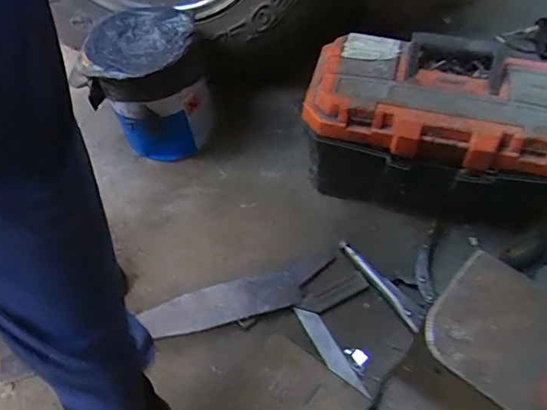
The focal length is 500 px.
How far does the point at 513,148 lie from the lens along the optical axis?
0.657 m

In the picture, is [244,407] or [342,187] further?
[342,187]

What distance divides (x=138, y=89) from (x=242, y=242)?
0.296 m

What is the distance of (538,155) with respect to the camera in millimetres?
653

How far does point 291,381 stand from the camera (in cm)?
61.9

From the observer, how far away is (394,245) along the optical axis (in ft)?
2.608

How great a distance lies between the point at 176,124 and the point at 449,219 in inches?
18.01

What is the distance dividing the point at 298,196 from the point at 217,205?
137 mm

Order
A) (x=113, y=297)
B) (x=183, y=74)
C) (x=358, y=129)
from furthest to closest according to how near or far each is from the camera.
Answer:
(x=183, y=74) → (x=358, y=129) → (x=113, y=297)

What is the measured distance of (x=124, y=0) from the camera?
0.849m

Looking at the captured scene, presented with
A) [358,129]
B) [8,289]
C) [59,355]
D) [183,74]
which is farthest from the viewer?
[183,74]

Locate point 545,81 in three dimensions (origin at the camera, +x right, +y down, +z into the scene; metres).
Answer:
(0.388, -0.177, 0.697)

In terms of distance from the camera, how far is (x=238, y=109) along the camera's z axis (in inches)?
35.59

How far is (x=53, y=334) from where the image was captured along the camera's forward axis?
1.100 feet

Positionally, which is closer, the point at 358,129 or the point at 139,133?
the point at 358,129

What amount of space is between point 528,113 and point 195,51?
54.4 centimetres

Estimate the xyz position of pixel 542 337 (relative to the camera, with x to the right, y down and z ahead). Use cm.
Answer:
(23.4, 11.6, 42.3)

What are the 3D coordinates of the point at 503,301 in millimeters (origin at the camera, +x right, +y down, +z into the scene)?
(209, 88, 444)

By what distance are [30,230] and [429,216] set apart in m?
0.596

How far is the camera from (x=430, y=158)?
26.71 inches

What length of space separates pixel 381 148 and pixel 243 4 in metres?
0.340

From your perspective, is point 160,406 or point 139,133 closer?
point 160,406

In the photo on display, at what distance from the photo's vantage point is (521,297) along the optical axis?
17.61 inches
